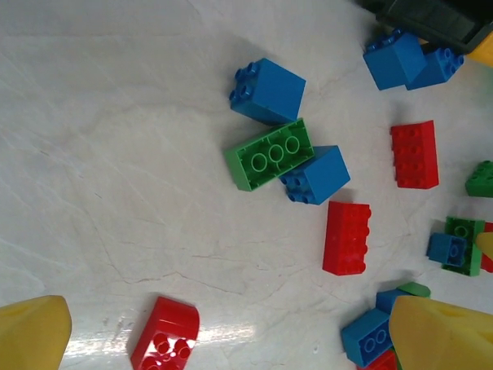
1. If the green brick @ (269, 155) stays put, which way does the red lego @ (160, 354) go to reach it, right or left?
right
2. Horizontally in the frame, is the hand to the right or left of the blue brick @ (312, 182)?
left
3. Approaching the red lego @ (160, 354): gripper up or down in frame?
down
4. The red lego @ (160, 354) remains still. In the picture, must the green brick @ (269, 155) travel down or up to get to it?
down
